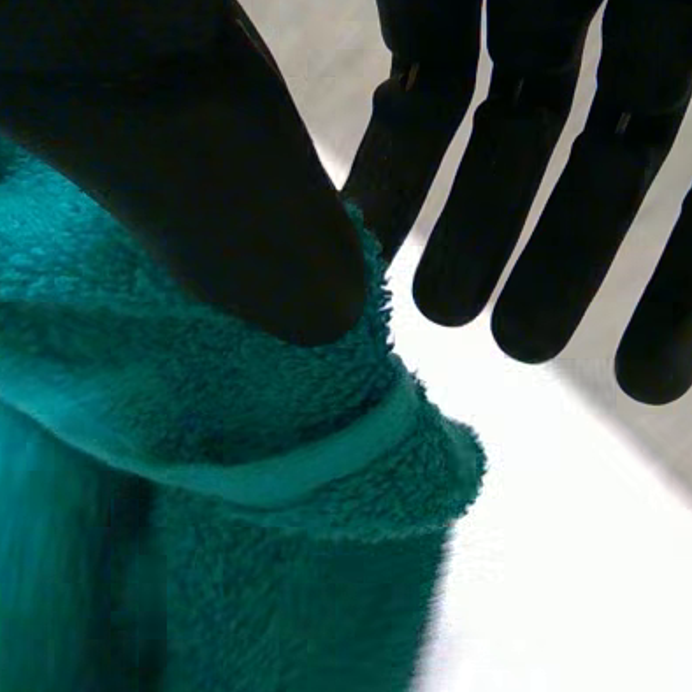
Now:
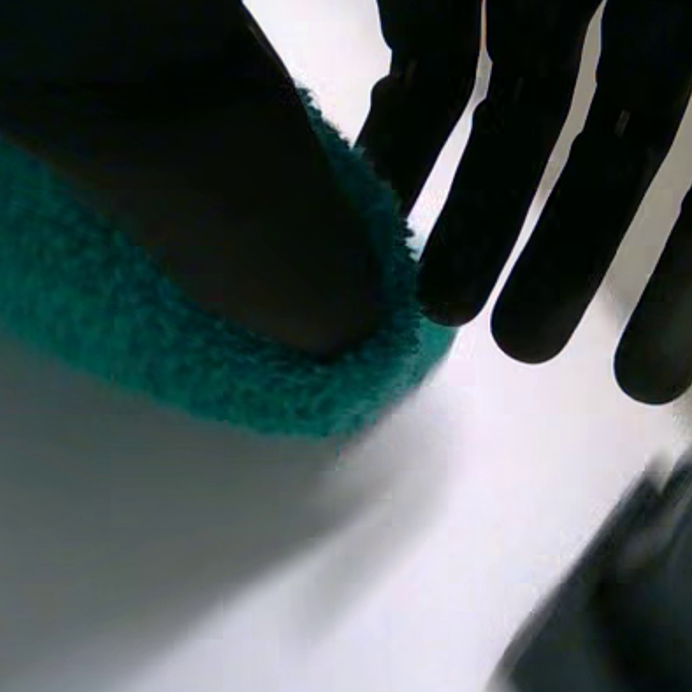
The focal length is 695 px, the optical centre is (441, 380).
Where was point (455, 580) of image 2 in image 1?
out of view
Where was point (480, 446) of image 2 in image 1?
out of view
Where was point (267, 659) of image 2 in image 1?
out of view
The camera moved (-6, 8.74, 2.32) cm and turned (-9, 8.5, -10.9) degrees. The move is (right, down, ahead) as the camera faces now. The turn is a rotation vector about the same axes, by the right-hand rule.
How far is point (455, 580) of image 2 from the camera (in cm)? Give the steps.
Same point in image 1: out of view, so can't triangulate
Depth by eye ≈ 23.9 cm
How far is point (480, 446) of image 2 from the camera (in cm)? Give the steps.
Same point in image 1: out of view, so can't triangulate
Depth by eye ≈ 30.0 cm
